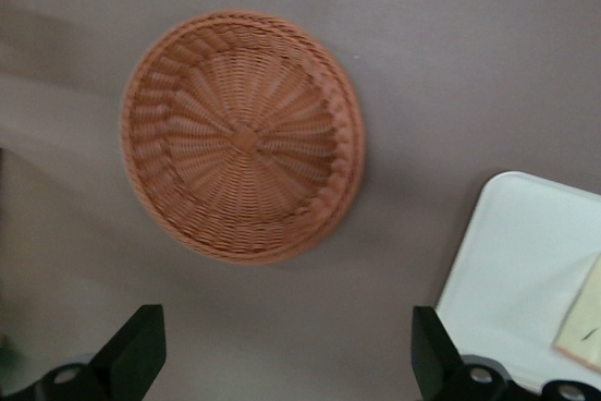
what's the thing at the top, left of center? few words a round woven basket
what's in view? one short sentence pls A round woven basket, a white tray-like item with a pale yellow object on it, and two black gripper fingers on a grey surface.
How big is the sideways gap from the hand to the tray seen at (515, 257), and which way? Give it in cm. Right by 25.2 centimeters.
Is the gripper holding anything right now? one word No
